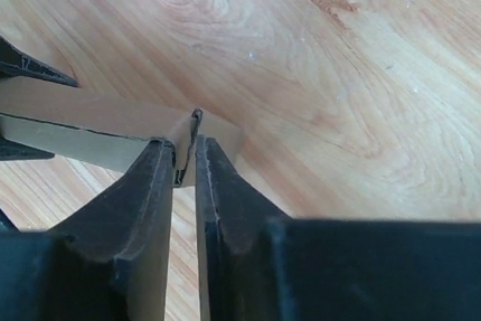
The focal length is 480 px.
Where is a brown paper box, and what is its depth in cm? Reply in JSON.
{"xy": [94, 128], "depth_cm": 15.9}
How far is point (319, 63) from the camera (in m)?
0.223
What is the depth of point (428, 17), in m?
0.209
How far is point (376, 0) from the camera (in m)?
0.216
